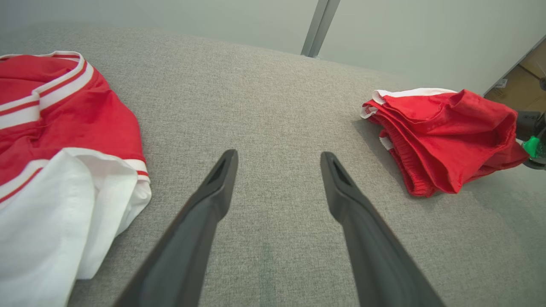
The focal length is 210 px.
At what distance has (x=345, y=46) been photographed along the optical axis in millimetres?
696

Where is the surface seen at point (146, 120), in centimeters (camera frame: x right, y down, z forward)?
(-12.1, -2.6, 19.8)

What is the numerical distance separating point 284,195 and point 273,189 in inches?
0.43

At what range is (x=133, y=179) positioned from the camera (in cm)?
13.6

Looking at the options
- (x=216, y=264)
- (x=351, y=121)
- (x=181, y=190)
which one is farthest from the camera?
(x=351, y=121)

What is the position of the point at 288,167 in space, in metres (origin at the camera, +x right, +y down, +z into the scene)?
(0.016, 0.020, 0.204)

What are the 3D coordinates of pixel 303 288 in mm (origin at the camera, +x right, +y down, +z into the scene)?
(23, 104, 150)

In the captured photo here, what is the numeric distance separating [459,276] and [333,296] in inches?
5.44

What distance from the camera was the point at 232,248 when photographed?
15.3 centimetres

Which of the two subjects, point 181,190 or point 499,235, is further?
point 499,235

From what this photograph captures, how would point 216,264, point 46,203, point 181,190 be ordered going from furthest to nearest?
point 181,190, point 216,264, point 46,203

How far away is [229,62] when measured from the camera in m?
0.300

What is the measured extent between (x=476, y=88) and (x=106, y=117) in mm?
1329

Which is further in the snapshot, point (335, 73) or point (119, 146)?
point (335, 73)

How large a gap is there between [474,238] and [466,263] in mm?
37

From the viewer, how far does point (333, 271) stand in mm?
161

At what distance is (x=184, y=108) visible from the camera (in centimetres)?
21.8

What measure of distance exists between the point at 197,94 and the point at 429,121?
0.256m

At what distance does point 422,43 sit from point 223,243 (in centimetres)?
90.6

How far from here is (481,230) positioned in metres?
0.223

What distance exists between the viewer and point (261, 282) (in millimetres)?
146

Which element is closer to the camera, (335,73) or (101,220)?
(101,220)

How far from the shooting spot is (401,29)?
666 millimetres
